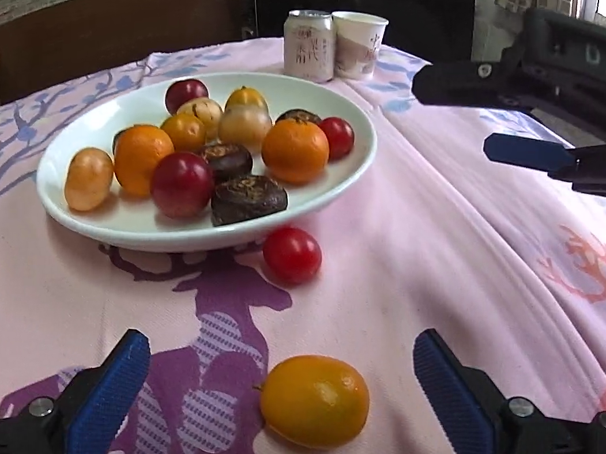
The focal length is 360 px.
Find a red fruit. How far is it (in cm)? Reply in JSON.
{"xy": [181, 180], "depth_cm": 18.8}
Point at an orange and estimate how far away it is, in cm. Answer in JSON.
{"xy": [143, 146], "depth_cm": 20.3}
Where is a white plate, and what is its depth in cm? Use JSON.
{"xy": [130, 108], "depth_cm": 31.0}
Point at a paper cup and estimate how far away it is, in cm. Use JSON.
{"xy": [361, 32], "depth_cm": 37.4}
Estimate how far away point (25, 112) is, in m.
0.38
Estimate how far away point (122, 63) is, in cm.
93.5
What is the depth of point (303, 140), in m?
0.22
